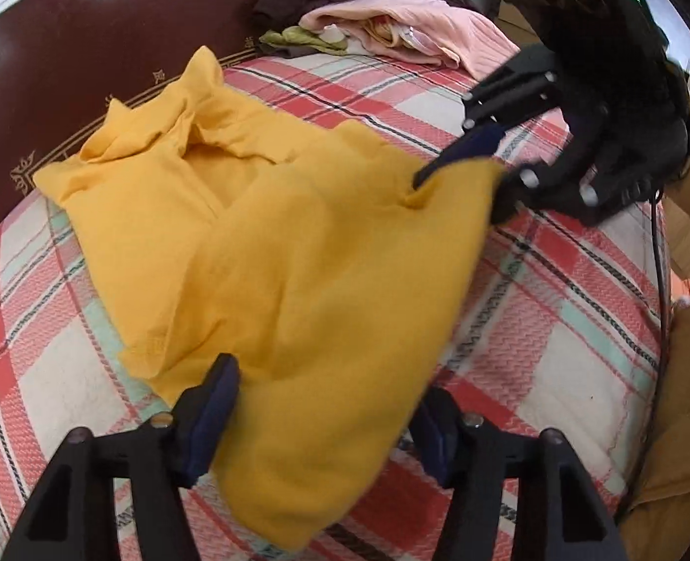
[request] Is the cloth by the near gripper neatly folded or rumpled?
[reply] It's rumpled, with loose folds and bunched-up fabric.
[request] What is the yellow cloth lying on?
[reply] A red and white plaid fabric
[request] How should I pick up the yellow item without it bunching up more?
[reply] Pinch it gently by two separated edges, lift slowly so it hangs open, and avoid catching the plaid fabric underneath.
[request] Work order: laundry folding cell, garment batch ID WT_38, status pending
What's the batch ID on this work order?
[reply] The garment batch ID is WT_38.
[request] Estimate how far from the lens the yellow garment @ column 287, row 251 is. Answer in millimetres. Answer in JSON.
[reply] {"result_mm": 130}
